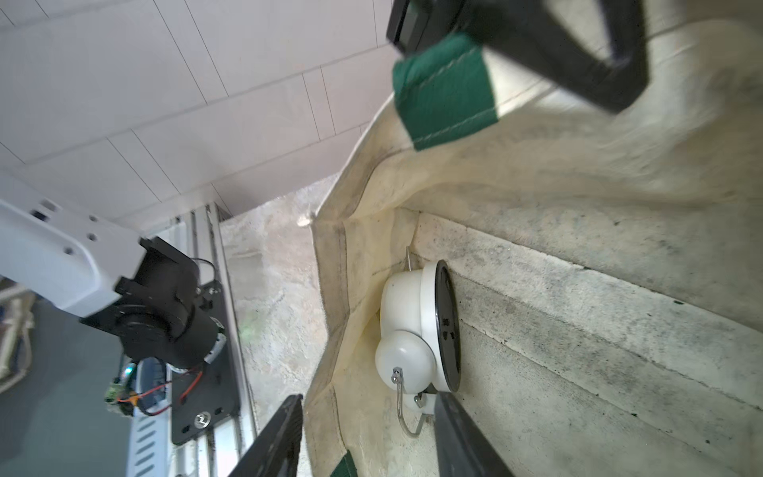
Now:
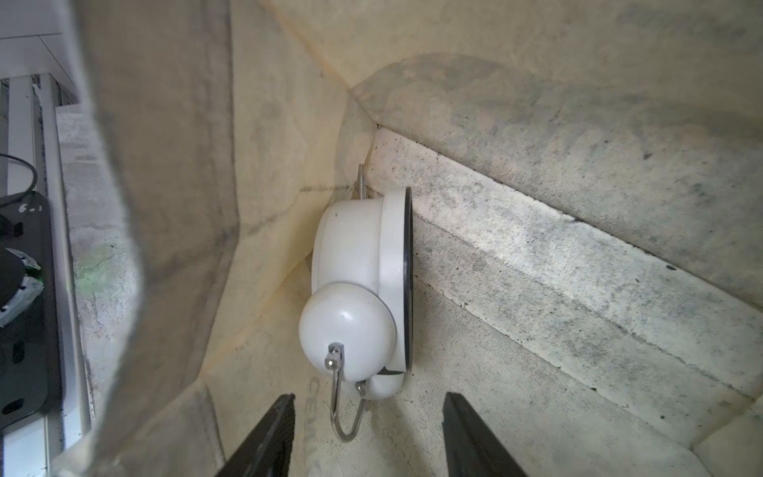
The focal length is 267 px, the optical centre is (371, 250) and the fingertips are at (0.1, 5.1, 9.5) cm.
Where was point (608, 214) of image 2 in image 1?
[606, 263]
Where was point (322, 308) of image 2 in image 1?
[388, 346]
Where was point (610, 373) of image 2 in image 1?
[645, 398]
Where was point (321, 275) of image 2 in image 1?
[386, 326]
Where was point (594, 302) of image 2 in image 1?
[612, 335]
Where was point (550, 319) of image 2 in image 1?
[579, 351]
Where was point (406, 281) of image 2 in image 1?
[438, 327]
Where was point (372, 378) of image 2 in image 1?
[426, 395]
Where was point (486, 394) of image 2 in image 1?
[527, 416]
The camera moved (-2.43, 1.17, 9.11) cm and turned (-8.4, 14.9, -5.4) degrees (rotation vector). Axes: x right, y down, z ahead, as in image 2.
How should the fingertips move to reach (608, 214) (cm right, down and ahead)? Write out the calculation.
Match in image 1: (606, 263)
Lens distortion: small
Corrected for the turn = (606, 263) rotated by (8.4, -14.9, 5.4) degrees = (504, 240)
Disparity in x = 504 - 608 = -104 px
Pixels from centre = 504 - 371 = 133 px
Depth = (focal length * move right - pixels from centre * move ahead) / disparity = (267 * (-2.43) - 133 * 9.11) / (-104) = (-648.81 - 1211.63) / (-104) = -1860.44 / (-104) = 17.9 cm
Right of the camera: about 16.0 cm
Down from the camera: about -2.3 cm
From the fingertips = (right, down, depth) - fingertips = (16.0, -2.3, 17.9) - (0.1, 5.1, 9.5) = (15.9, -7.4, 8.4) cm
Would closing now pinch that exact spot? no
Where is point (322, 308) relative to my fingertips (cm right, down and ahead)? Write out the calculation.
Match in image 1: (388, 346)
Lens distortion: small, but non-square pixels can throw off triangulation
Depth: about 12.7 cm
Right of the camera: about -2.3 cm
Down from the camera: about 2.6 cm
From the fingertips = (right, down, depth) - fingertips = (-2.3, 2.6, 12.7) - (0.1, 5.1, 9.5) = (-2.4, -2.5, 3.2) cm
Would closing now pinch that exact spot? no
